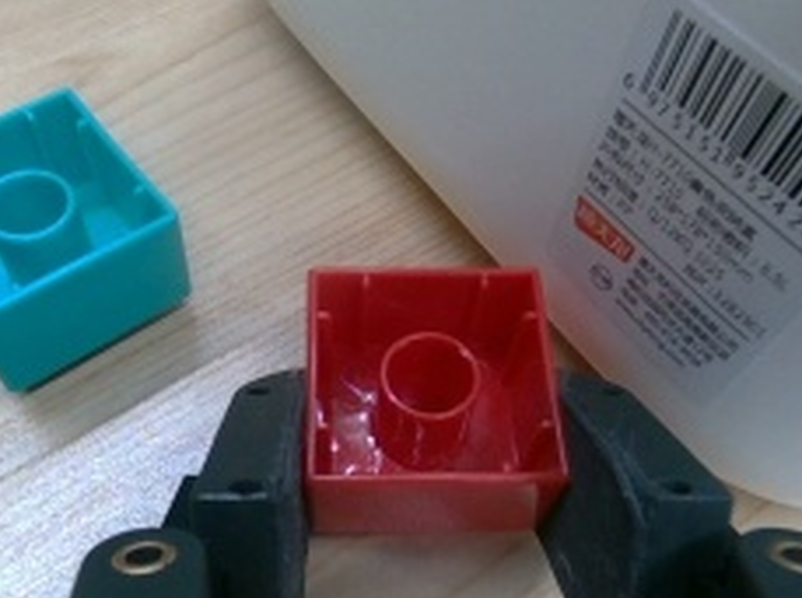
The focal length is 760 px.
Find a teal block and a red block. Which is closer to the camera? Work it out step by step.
Teal block: at (36, 225), depth ≈ 11.3 cm
Red block: at (436, 456), depth ≈ 8.9 cm
Comparison: 8.9 < 11.3
Closer: red block
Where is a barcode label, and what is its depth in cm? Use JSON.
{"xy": [775, 138], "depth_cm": 6.7}
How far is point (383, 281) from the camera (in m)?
0.089
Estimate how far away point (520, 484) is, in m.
0.080
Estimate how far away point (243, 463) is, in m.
0.073
